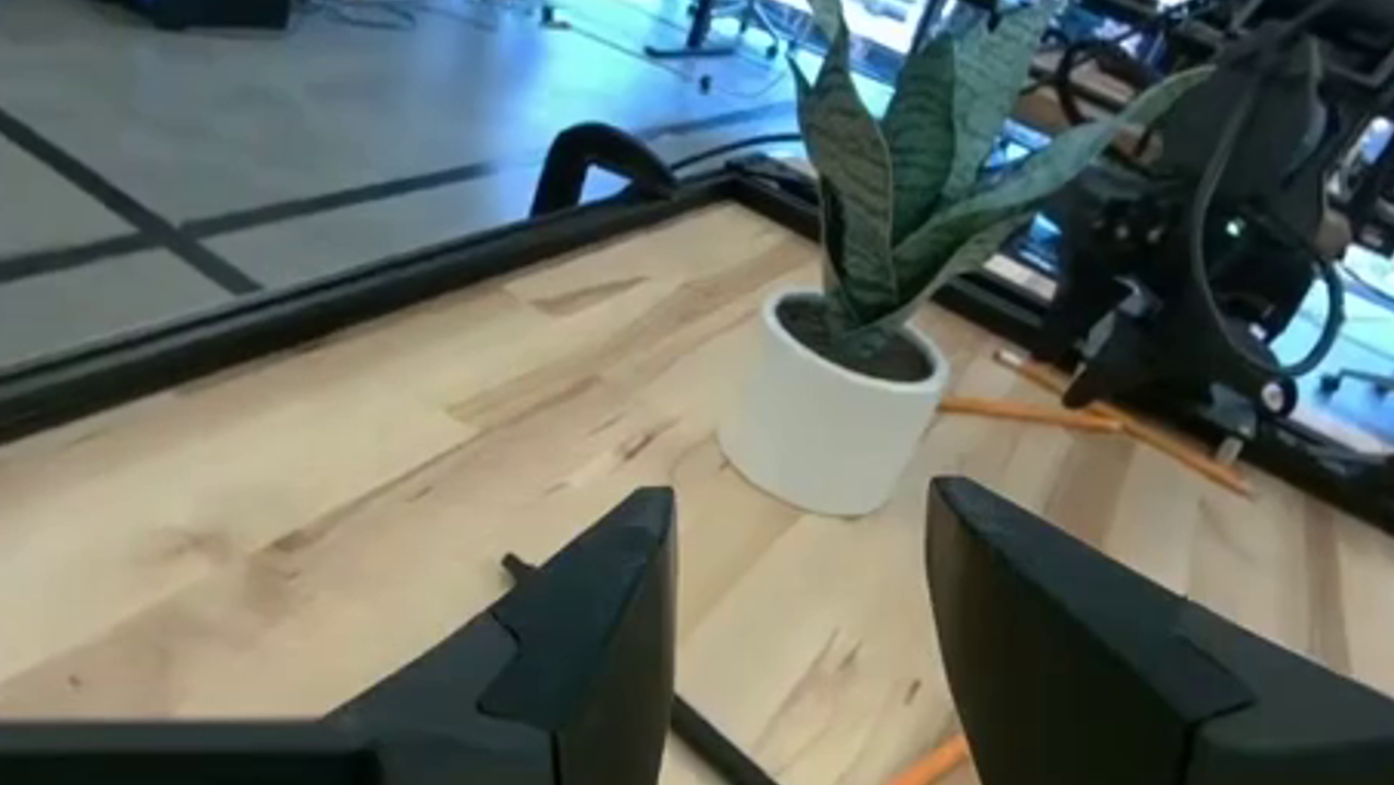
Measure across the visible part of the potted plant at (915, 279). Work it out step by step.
Real size ≈ 23.4 cm
Edges: (845, 511), (995, 19)
Apparent size = √((995 − 845)² + (511 − 19)²) = 514 px
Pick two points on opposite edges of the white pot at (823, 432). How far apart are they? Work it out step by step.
Real size ≈ 8.5 cm
Edges: (750, 380), (919, 440)
Apparent size = √((919 − 750)² + (440 − 380)²) = 179 px
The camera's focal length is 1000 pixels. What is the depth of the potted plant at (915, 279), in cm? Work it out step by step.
Distance from the camera = focal length × real size / apparent size = 1000 × 23.4 / 514 = 45.5 cm
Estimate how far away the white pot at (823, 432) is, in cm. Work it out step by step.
Distance from the camera = focal length × real size / apparent size = 1000 × 8.5 / 179 = 47.5 cm
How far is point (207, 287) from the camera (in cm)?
205.2
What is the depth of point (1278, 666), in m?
0.065
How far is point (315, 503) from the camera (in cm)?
38.1
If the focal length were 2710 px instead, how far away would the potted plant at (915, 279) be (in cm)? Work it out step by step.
Distance from the camera = focal length × real size / apparent size = 2710 × 23.4 / 514 = 123.4 cm
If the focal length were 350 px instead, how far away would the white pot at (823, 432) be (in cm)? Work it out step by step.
Distance from the camera = focal length × real size / apparent size = 350 × 8.5 / 179 = 16.6 cm
